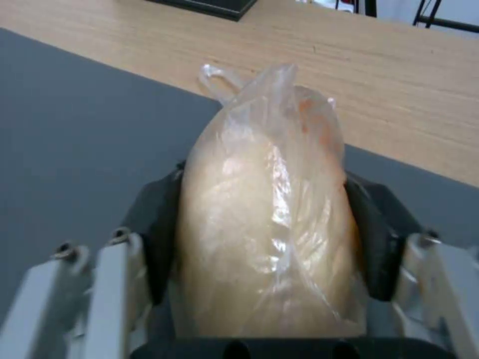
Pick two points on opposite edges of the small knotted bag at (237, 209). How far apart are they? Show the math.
Actual span ~ 7.0 cm
Edge pixels: (178, 216), (347, 197)
Span in the image = sqrt((347 - 178)**2 + (216 - 197)**2) = 170 px
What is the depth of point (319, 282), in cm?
8.4
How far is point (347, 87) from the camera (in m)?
0.22
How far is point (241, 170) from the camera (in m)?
0.10
